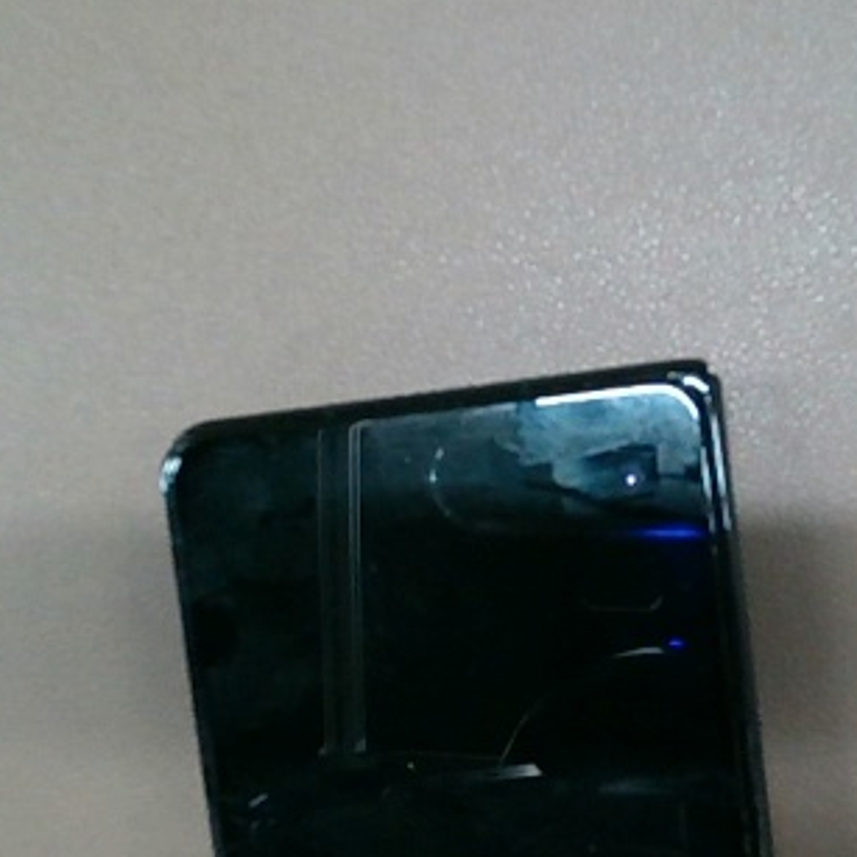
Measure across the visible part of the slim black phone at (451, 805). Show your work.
True span ≈ 6.6 cm
Edges: (216, 832), (760, 771)
Span in the image = √((760 - 216)² + (832 - 771)²) = 547 px
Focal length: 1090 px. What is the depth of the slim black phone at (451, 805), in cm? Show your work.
Distance from the camera = focal length × true span / span in the image = 1090 × 6.6 / 547 = 13.2 cm
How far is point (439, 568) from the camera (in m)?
0.12
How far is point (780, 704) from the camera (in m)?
0.14
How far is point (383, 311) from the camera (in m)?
0.14
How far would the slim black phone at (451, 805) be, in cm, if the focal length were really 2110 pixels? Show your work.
Distance from the camera = focal length × true span / span in the image = 2110 × 6.6 / 547 = 25.5 cm
